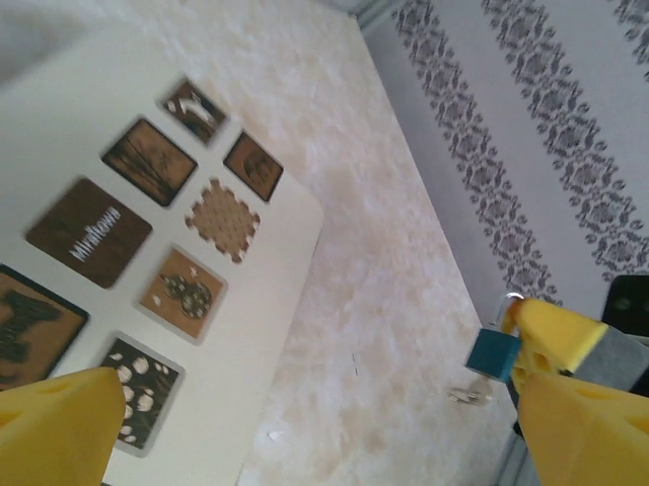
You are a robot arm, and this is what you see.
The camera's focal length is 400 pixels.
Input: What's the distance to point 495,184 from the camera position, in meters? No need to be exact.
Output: 0.65
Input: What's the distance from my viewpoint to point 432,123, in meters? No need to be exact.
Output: 0.69
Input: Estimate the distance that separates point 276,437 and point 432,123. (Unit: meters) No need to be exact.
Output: 0.58
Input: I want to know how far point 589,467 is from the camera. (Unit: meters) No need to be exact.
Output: 0.07
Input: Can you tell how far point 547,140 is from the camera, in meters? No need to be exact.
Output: 0.59
